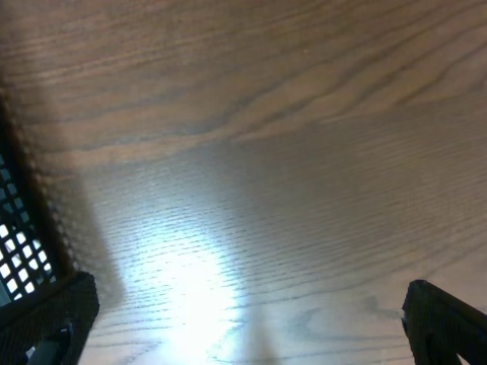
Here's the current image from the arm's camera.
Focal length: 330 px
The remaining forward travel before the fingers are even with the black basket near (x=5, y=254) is 4.8 in.
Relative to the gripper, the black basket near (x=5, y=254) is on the left.
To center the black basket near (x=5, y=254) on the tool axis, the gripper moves 7.0 in to the left and 3.0 in down.
